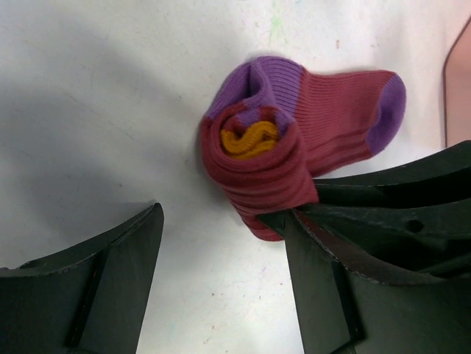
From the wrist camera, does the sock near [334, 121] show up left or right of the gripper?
right

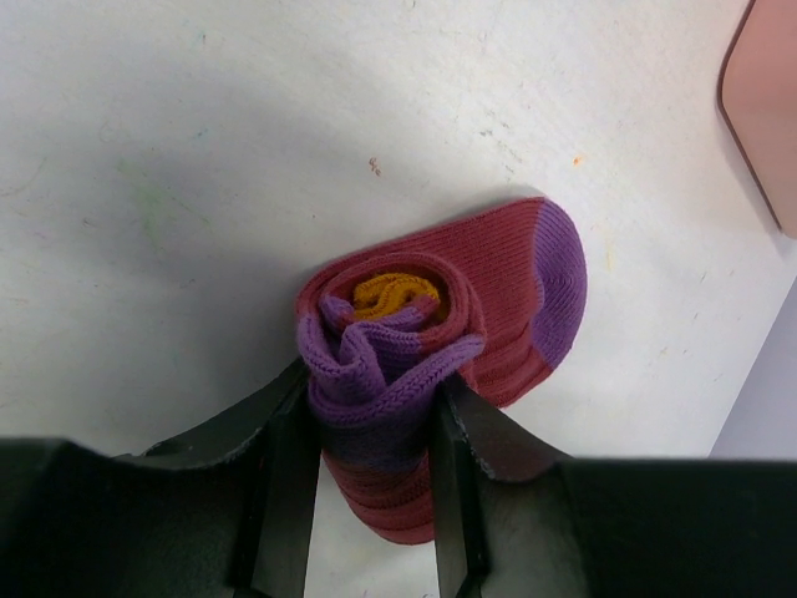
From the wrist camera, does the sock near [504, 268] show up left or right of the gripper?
right

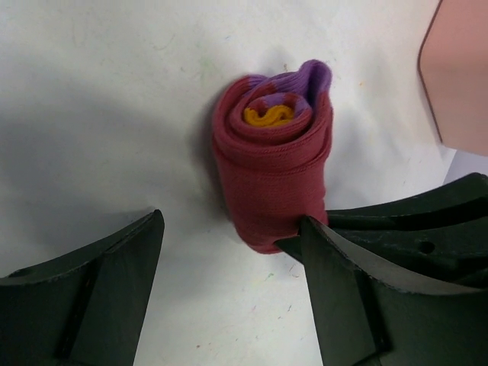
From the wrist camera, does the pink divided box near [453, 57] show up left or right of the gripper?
right

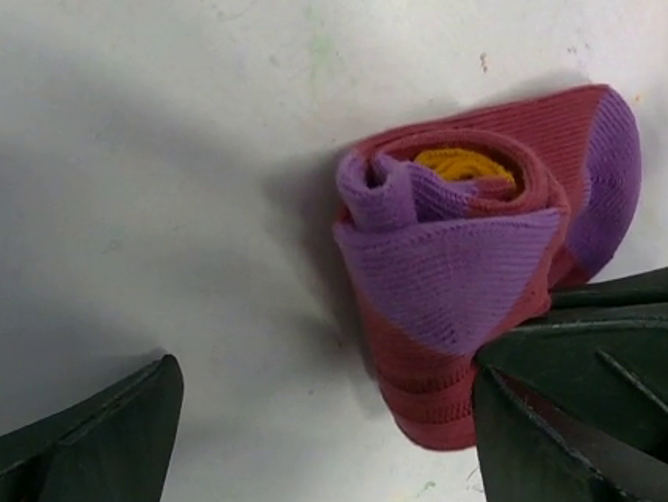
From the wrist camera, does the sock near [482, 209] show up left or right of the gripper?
right

